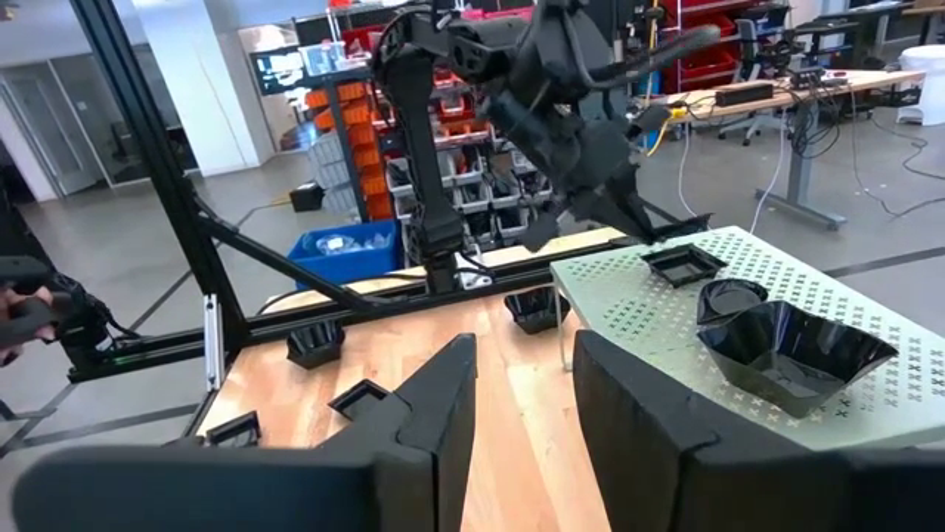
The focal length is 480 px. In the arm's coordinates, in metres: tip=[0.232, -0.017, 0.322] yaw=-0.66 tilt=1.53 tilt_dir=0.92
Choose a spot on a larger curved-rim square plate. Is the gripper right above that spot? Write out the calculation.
Larger curved-rim square plate: at (790, 348)
Spot straight below the gripper: below the image
Error right in the image ~ 0.197 m
Error up in the image ~ 0.207 m
Image right, in the arm's axes = (cos(yaw), sin(yaw)) = (cos(-0.66), sin(-0.66)) = (0.790, -0.613)
Image up, in the arm's axes = (-sin(yaw), cos(yaw)) = (0.613, 0.790)
Move = error right * image right + error up * image up = 0.197 * (0.790, -0.613) + 0.207 * (0.613, 0.790) = (0.283, 0.043) m
New position = tip + move = (0.232, -0.017) + (0.283, 0.043) = (0.515, 0.026) m
Length of the move = sqrt(0.283**2 + 0.043**2) = 0.286 m
Lined up (within 0.02 m)? 0.286 >= 0.02, so no
